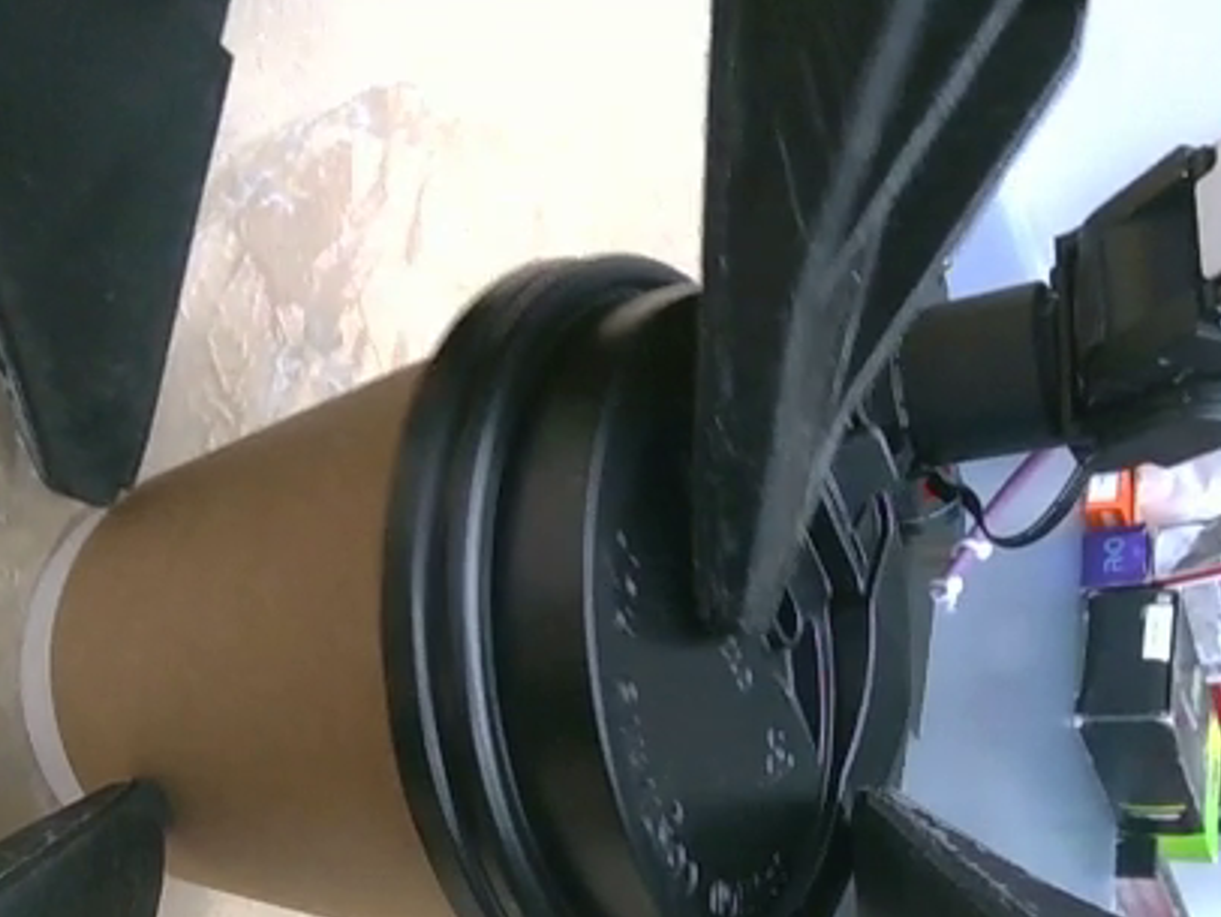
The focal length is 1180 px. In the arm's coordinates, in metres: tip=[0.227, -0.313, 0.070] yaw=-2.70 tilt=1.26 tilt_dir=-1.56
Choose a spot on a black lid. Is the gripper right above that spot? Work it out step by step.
Black lid: at (627, 777)
Where the gripper would land: (498, 813)
Gap right in the picture ≈ -0.025 m, after correcting for the viewing angle (in raw pixels, the point is right of the landing spot)
Gap up in the picture ≈ 0.002 m
Picture right, in the arm's axes = (cos(yaw), sin(yaw)) = (cos(-2.70), sin(-2.70)) = (-0.904, -0.427)
Picture up, in the arm's axes = (-sin(yaw), cos(yaw)) = (0.427, -0.904)
Move = gap right × picture right + gap up × picture up = -0.025 × (-0.904, -0.427) + 0.002 × (0.427, -0.904) = (0.023, 0.009) m
Goal = tip + move = (0.227, -0.313) + (0.023, 0.009) = (0.250, -0.304) m
Distance to move = √(0.023² + 0.009²) = 0.025 m
Lined up (within 0.02 m)? 0.025 ≥ 0.02, so no
